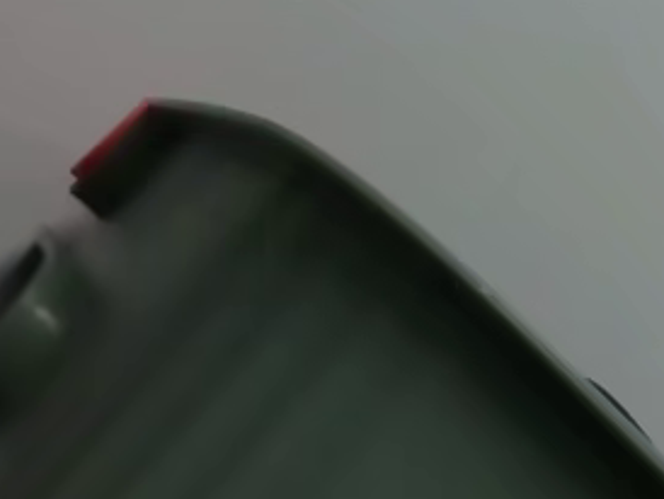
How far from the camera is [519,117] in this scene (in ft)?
1.494

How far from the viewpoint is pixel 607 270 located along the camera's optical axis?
1.539 feet

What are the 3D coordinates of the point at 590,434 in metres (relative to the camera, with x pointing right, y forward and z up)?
(0.034, 0.196, -0.025)

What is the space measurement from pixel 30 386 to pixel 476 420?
0.257 feet

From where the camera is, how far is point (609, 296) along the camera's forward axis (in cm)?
47.0

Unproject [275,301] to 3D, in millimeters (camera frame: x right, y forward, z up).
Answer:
(-8, 205, -7)

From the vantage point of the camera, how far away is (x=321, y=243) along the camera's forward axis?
0.203 meters

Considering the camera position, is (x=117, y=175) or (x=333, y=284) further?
(x=117, y=175)

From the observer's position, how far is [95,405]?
216 millimetres

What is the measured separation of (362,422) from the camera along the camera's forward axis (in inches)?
7.76

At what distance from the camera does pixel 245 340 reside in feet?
0.673

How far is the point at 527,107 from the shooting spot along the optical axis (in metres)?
0.456

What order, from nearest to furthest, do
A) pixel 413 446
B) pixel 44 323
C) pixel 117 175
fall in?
pixel 413 446 < pixel 44 323 < pixel 117 175

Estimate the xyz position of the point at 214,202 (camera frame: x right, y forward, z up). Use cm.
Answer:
(-1.8, 23.0, 0.7)

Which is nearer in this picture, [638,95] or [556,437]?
[556,437]

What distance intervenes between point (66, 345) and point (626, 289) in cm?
27.0

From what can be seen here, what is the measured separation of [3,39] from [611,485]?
269mm

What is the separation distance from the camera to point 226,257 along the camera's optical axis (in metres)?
0.214

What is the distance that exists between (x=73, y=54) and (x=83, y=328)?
19.8 centimetres

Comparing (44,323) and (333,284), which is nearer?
(333,284)

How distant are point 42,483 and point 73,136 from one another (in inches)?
8.79

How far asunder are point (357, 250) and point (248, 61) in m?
0.242

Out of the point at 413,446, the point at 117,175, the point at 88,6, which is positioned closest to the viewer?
the point at 413,446
